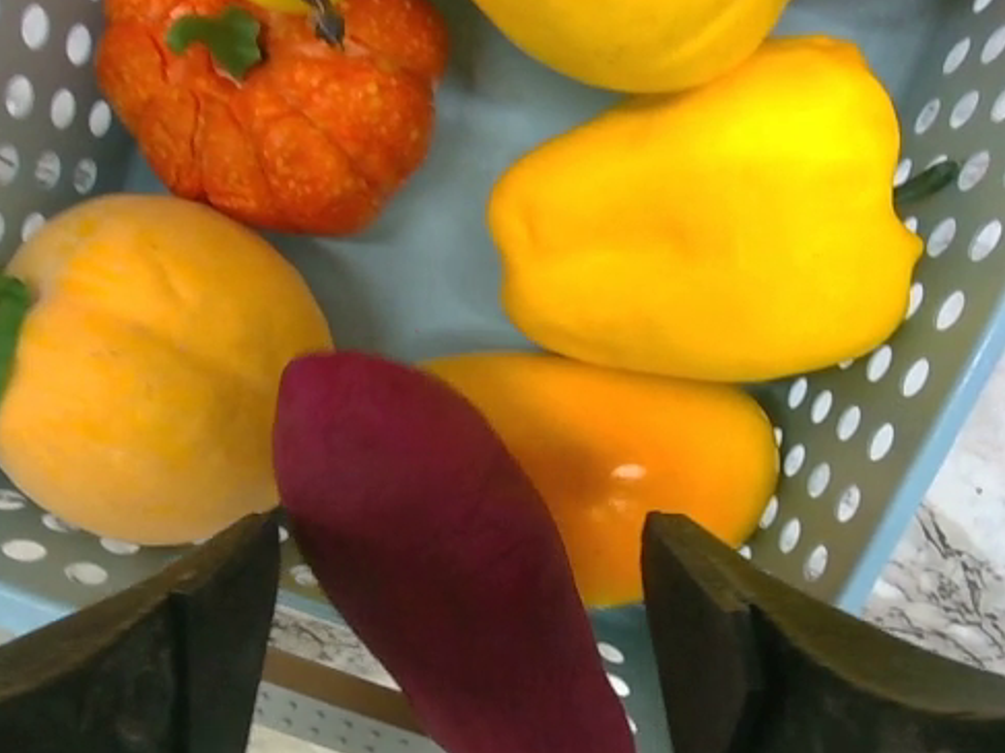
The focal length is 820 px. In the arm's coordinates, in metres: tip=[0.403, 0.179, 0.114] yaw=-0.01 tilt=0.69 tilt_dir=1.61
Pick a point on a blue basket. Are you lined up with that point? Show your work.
Blue basket: at (983, 351)
Going straight down, the gripper lands at: (459, 526)
Gap right in the picture: about 0.099 m
Gap up in the picture: about 0.031 m
Picture right, in the arm's axes = (cos(yaw), sin(yaw)) = (cos(-0.01), sin(-0.01)) = (1.000, -0.010)
Picture up, in the arm's axes = (-sin(yaw), cos(yaw)) = (0.010, 1.000)
Move = gap right * picture right + gap up * picture up = 0.099 * (1.000, -0.010) + 0.031 * (0.010, 1.000) = (0.099, 0.030) m
Goal = tip + move = (0.403, 0.179) + (0.099, 0.030) = (0.502, 0.209) m
Distance to move = sqrt(0.099^2 + 0.030^2) = 0.103 m
Lined up (within 0.02 m)? 0.103 >= 0.02, so no
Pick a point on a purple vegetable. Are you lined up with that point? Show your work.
Purple vegetable: at (452, 599)
Going straight down, the gripper lands at: (459, 526)
Gap right in the picture: about 0.001 m
Gap up in the picture: about -0.005 m
Picture right, in the arm's axes = (cos(yaw), sin(yaw)) = (cos(-0.01), sin(-0.01)) = (1.000, -0.010)
Picture up, in the arm's axes = (-sin(yaw), cos(yaw)) = (0.010, 1.000)
Move = gap right * picture right + gap up * picture up = 0.001 * (1.000, -0.010) + (-0.005) * (0.010, 1.000) = (0.001, -0.005) m
Goal = tip + move = (0.403, 0.179) + (0.001, -0.005) = (0.404, 0.174) m
Distance to move = sqrt(0.001^2 + (-0.005)^2) = 0.005 m
Lined up (within 0.02 m)? 0.005 < 0.02, so yes
